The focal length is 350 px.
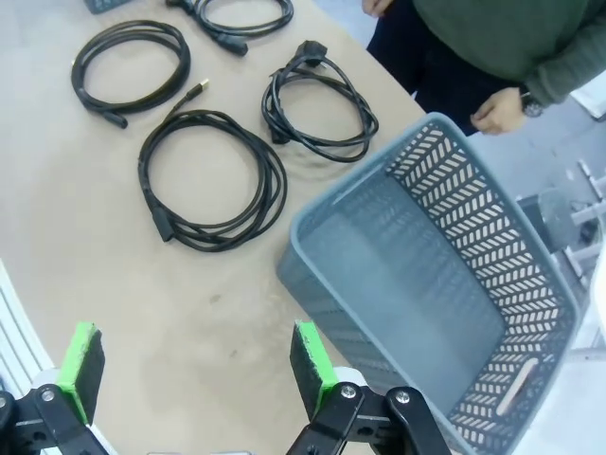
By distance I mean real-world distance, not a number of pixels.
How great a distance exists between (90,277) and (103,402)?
151mm

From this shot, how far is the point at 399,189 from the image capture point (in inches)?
16.87

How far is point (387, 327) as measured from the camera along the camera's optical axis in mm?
383

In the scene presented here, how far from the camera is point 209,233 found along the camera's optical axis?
15.11 inches

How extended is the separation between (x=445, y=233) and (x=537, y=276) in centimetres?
13.4

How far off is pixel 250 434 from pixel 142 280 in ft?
0.695

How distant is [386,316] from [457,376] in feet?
0.442

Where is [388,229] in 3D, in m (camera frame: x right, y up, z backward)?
(0.111, 0.010, -0.412)

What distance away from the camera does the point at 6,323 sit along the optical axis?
12.01 inches

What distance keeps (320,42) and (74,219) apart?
1.435 ft

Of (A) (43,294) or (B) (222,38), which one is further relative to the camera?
(B) (222,38)

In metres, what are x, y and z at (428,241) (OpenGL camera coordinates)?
(0.167, -0.004, -0.421)

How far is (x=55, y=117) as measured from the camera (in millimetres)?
377

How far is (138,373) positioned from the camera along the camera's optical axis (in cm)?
34.6

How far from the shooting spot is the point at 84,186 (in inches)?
14.90

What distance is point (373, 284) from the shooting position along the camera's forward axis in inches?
15.43

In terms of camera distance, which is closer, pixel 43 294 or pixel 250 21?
pixel 43 294

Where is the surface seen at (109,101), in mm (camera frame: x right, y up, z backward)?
(-260, 188, -403)

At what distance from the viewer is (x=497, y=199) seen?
1.125 feet

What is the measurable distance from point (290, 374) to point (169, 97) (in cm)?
38.1
